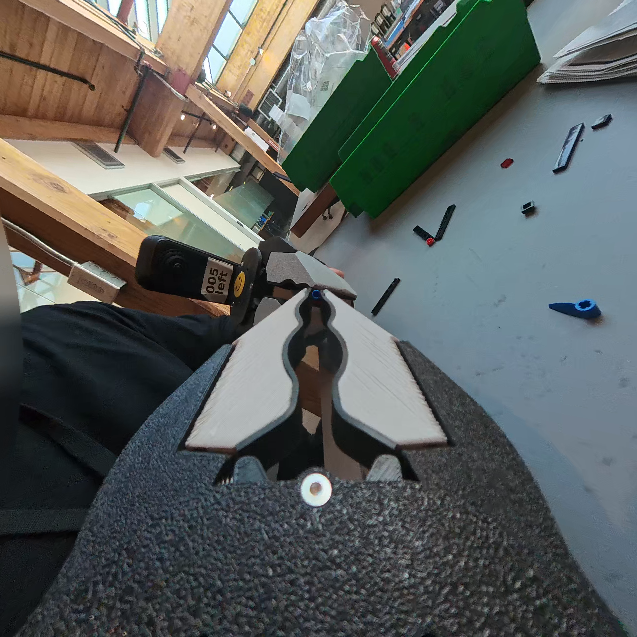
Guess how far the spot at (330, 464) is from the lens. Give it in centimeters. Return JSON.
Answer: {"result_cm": 22.2}
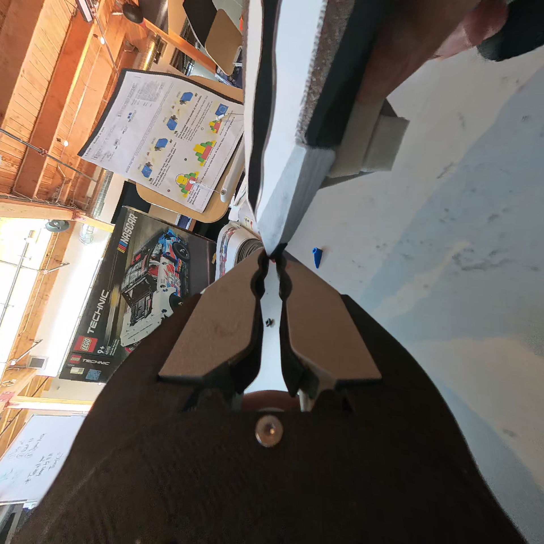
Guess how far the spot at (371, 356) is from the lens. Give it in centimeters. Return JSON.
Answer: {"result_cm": 7.0}
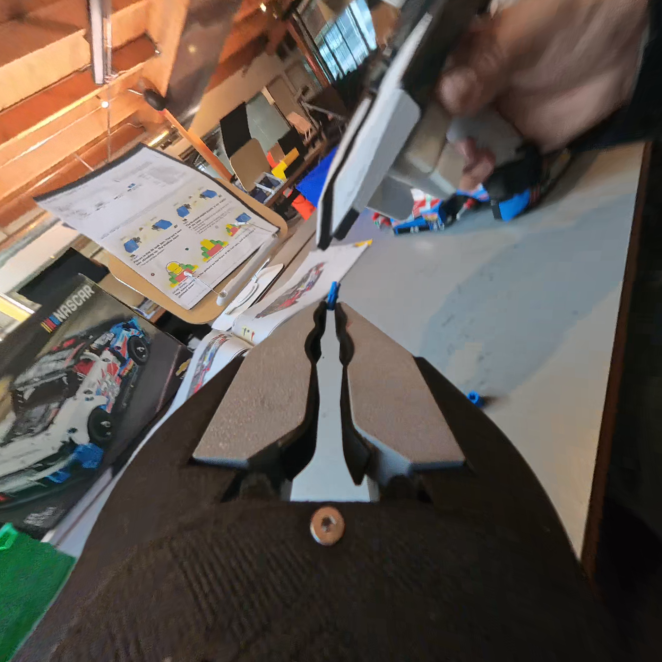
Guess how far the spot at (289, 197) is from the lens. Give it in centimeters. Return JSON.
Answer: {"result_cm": 216.4}
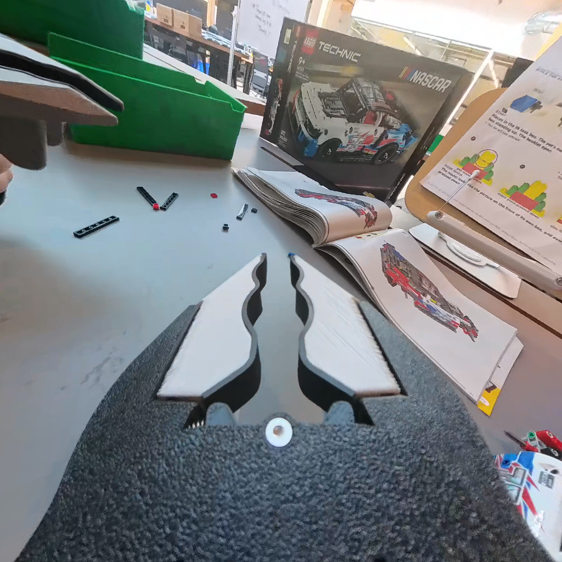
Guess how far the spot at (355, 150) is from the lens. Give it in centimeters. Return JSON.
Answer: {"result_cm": 54.7}
